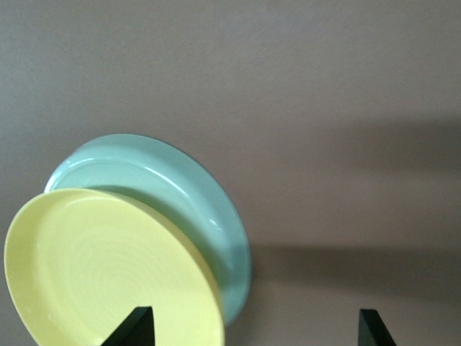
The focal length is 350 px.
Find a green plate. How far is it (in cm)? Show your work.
Position in the image: (205, 211)
Edges: (80, 147), (250, 272)
Size in pixels = sqrt((250 - 80)**2 + (272 - 147)**2) = 211 px
True size ~ 15.0 cm
Distance = focal length * true size / size in pixels = 350 * 15.0 / 211 = 24.9 cm
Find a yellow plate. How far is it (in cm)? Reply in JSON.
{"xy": [102, 288], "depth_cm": 27.5}
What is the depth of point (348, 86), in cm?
19.7
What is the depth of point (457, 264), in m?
0.21
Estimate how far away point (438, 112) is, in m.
0.19
